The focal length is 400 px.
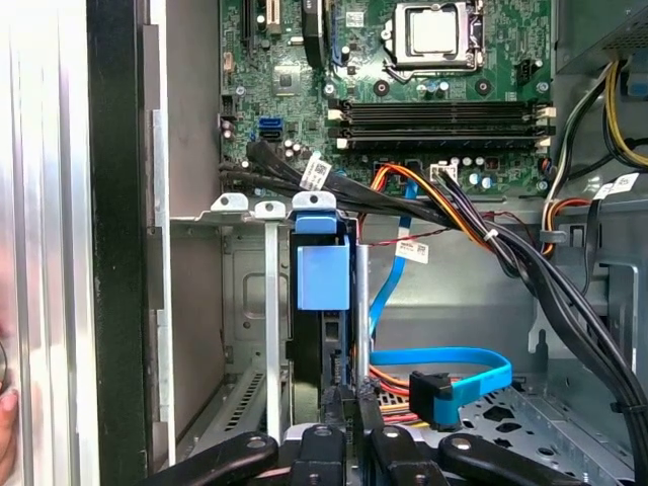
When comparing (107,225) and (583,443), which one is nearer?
(107,225)

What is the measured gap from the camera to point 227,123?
0.293 metres

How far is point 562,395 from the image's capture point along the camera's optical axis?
285mm

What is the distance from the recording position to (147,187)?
0.493ft

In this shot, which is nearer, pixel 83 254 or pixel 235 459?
pixel 235 459

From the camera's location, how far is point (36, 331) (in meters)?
0.329

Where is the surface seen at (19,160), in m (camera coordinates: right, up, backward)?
(-0.246, 0.072, -0.322)

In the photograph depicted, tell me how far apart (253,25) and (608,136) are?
26.3cm

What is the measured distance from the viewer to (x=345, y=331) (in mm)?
171

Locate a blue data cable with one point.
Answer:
(476, 386)

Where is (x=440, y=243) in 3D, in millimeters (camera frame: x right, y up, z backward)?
(93, 4, -317)

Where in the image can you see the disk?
(322, 278)

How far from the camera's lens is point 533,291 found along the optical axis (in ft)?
0.748

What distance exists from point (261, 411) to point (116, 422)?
0.100 m

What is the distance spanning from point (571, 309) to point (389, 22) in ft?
0.757

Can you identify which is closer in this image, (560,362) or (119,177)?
(119,177)

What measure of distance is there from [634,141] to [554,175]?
7.2 centimetres

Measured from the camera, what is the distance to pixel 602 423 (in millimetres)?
243

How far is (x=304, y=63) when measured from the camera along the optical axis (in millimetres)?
298
